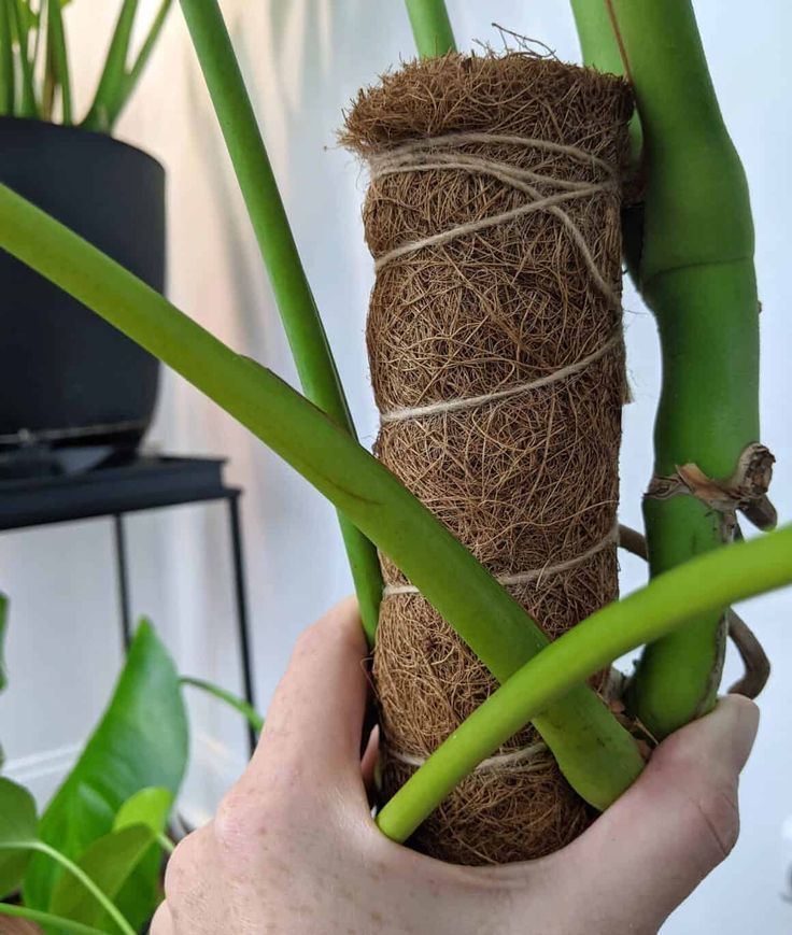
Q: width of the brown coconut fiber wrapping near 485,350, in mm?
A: 61
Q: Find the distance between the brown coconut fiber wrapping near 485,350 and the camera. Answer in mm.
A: 306
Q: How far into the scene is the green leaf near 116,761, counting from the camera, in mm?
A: 510
